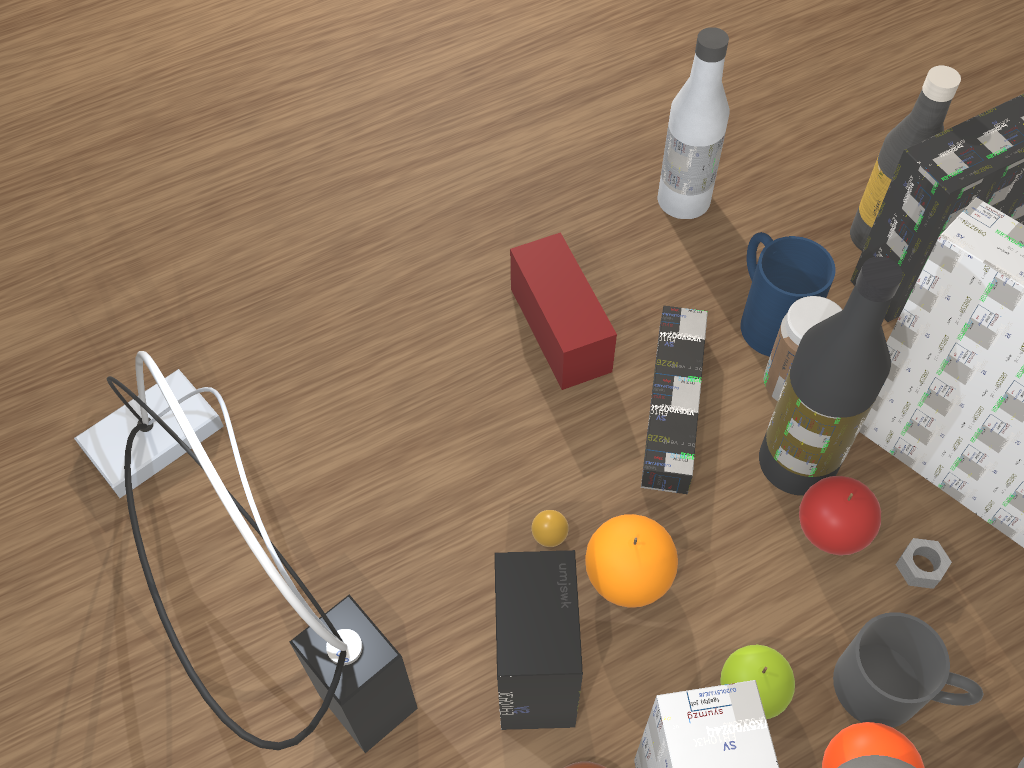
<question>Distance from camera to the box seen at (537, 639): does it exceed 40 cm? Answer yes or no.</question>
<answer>yes</answer>
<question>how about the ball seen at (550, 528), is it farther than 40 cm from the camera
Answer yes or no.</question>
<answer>yes</answer>
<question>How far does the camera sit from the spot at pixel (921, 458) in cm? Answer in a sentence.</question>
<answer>The spot at pixel (921, 458) sits 105.3 cm from the camera.</answer>
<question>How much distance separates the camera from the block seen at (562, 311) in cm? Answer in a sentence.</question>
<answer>The camera sees the block seen at (562, 311) at a depth of 109.3 cm.</answer>
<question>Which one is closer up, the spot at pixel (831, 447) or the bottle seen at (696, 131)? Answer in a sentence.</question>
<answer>Of the spot at pixel (831, 447) and the bottle seen at (696, 131), the lower depth value goes to the spot at pixel (831, 447).</answer>
